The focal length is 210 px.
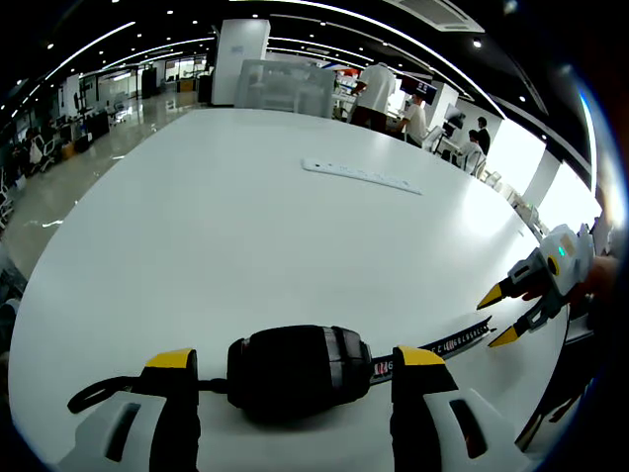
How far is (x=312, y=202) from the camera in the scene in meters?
0.307

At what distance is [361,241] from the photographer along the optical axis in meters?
0.268

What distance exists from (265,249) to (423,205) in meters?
0.356

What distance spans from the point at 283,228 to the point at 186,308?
0.145 m

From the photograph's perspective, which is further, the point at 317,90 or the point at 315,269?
the point at 317,90

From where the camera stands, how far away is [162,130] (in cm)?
44.3

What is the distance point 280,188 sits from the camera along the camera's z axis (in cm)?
31.5

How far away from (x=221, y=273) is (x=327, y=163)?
32.6cm

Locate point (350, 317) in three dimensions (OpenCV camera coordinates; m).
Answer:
(0.035, 0.076, 0.187)

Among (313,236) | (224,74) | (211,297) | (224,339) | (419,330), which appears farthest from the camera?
(224,74)

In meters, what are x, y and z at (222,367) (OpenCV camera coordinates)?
(-0.070, 0.100, 0.127)

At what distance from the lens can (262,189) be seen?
303 mm

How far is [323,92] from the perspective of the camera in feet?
2.893

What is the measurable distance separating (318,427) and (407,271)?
20.8cm

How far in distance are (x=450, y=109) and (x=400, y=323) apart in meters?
4.961

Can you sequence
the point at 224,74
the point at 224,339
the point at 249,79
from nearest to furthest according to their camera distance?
the point at 224,339
the point at 249,79
the point at 224,74

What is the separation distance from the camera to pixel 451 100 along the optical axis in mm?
3723

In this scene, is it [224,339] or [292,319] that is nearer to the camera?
[224,339]

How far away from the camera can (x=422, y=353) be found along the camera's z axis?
0.284 feet

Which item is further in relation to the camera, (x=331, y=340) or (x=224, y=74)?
(x=224, y=74)

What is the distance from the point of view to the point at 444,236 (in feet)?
1.136

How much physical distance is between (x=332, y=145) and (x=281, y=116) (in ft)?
1.007

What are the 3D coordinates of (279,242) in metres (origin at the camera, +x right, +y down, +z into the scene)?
(-0.039, 0.008, 0.234)
